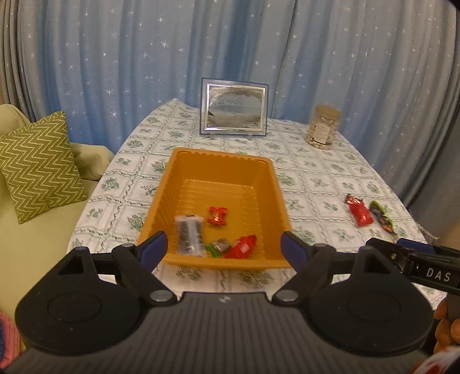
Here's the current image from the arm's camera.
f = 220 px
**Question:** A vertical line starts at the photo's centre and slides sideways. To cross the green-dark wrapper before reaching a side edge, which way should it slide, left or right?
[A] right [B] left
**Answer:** [A]

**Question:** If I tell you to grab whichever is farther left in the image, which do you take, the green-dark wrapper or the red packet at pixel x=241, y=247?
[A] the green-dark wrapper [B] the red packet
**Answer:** [B]

